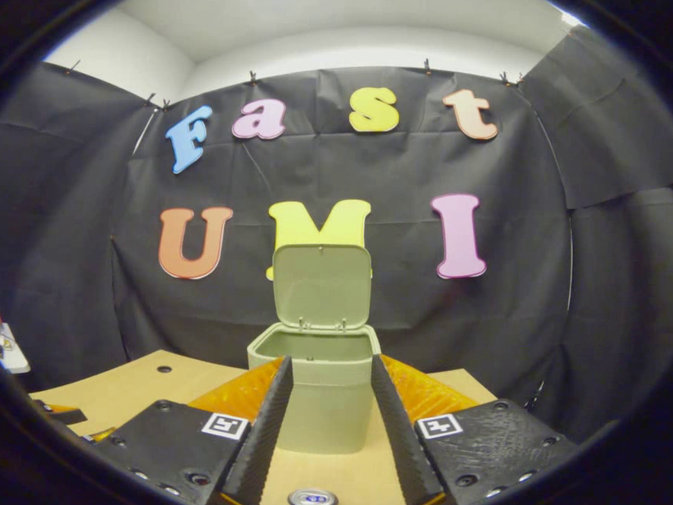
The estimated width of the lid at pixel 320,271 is 0.198 metres.
